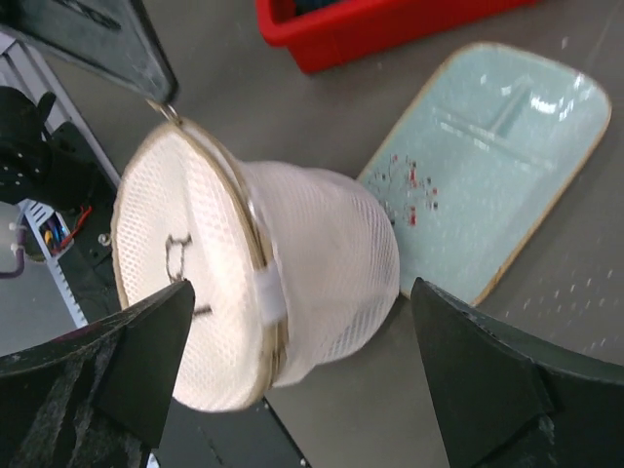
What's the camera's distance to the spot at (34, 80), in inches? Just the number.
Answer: 21
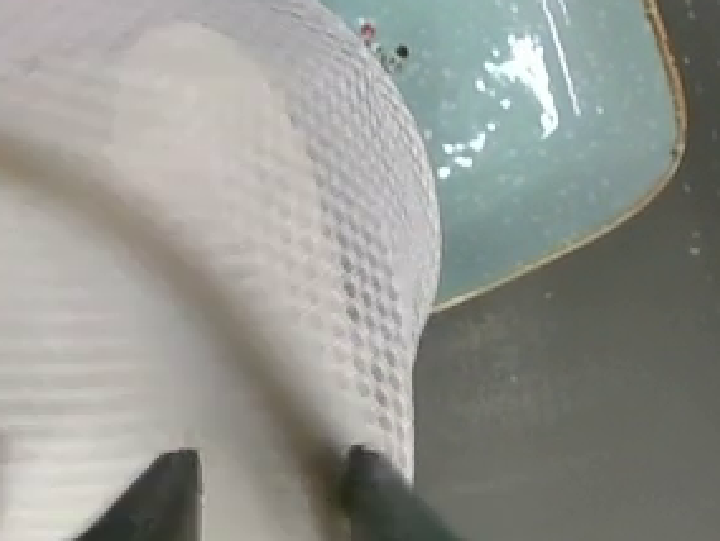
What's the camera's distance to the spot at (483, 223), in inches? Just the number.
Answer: 13
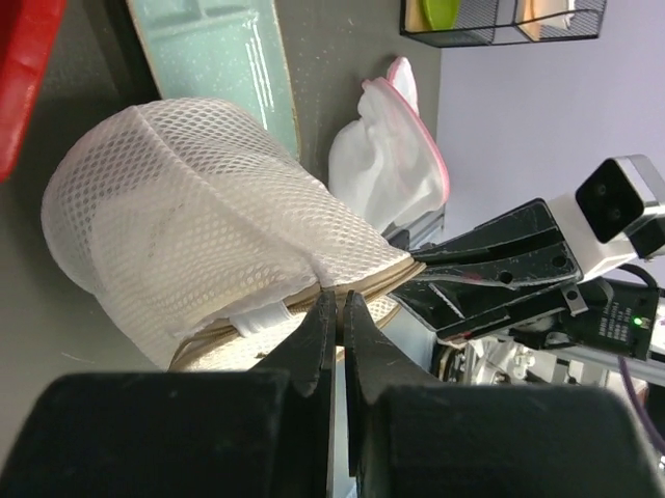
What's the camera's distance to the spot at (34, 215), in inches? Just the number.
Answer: 10
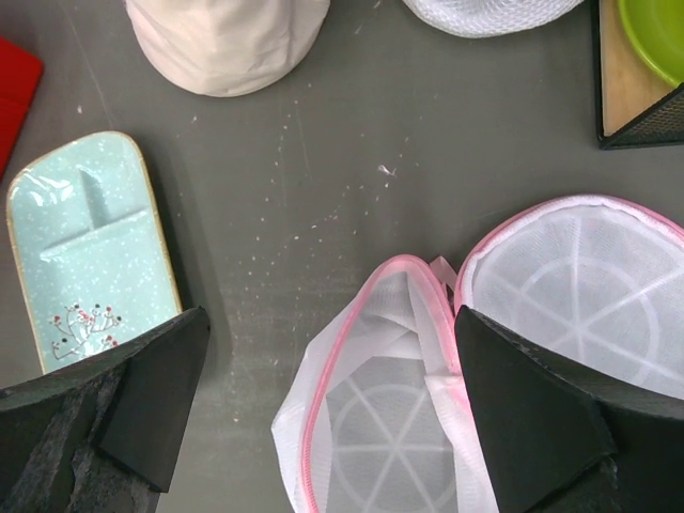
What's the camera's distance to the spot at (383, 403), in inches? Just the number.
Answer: 12
